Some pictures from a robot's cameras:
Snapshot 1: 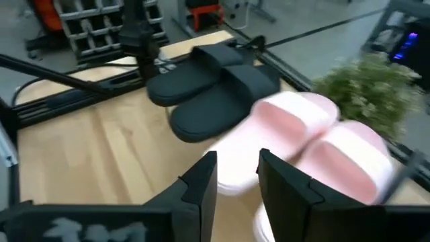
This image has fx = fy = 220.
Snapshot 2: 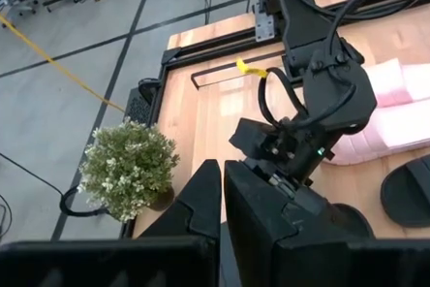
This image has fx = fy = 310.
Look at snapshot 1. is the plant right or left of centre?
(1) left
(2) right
(2)

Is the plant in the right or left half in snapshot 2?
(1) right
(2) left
(2)

